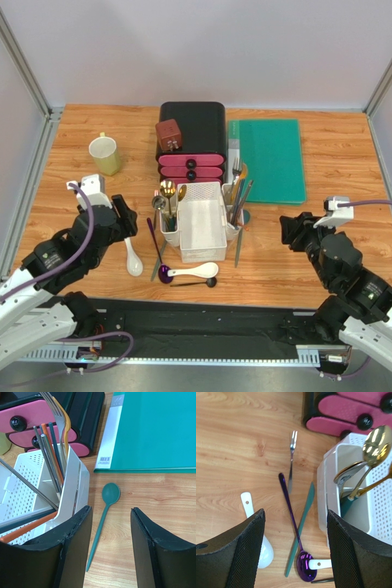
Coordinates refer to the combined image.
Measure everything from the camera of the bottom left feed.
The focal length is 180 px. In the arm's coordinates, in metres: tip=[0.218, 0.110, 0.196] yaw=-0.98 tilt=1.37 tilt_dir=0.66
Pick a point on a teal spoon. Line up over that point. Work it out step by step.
Teal spoon: at (103, 510)
Going straight down, the gripper lands at: (148, 545)
Error right in the image ≈ -0.083 m
Error up in the image ≈ 0.074 m
Image right, in the arm's axes = (cos(yaw), sin(yaw)) = (cos(-0.98), sin(-0.98)) = (0.557, -0.830)
Image up, in the arm's axes = (-sin(yaw), cos(yaw)) = (0.830, 0.557)
Move = error right * image right + error up * image up = -0.083 * (0.557, -0.830) + 0.074 * (0.830, 0.557) = (0.015, 0.110) m
Target = tip + move = (0.218, 0.110) + (0.015, 0.110) = (0.233, 0.220) m
Length of the move = sqrt(0.015^2 + 0.110^2) = 0.111 m
Already lined up (within 0.02 m)? 0.111 >= 0.02, so no
